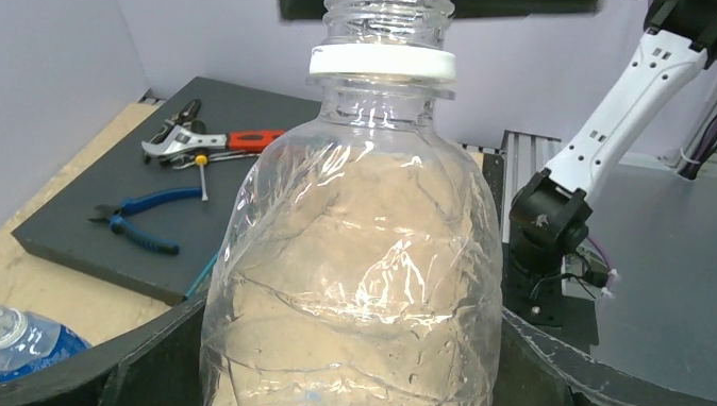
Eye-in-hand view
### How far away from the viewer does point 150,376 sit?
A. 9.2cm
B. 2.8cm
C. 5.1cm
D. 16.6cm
A

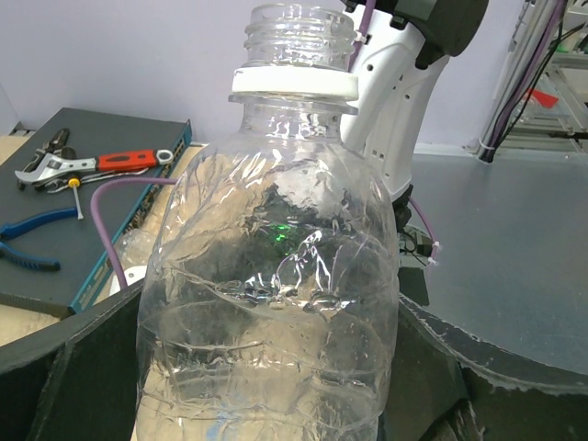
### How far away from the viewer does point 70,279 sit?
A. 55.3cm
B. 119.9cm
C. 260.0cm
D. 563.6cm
A

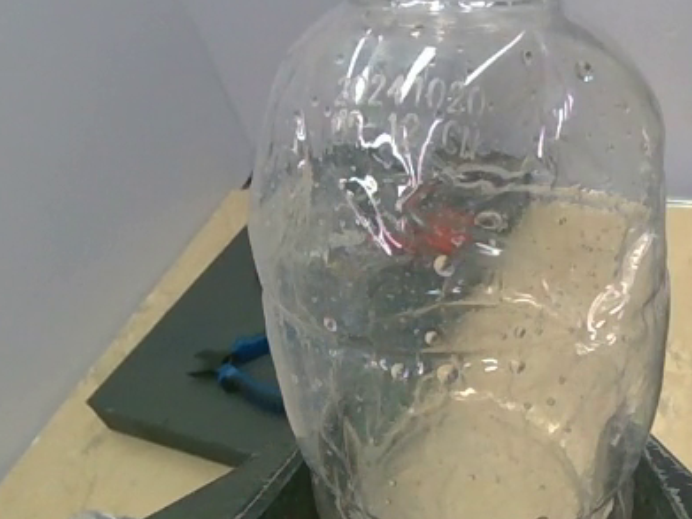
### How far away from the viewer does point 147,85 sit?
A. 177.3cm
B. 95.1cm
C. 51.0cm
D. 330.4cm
B

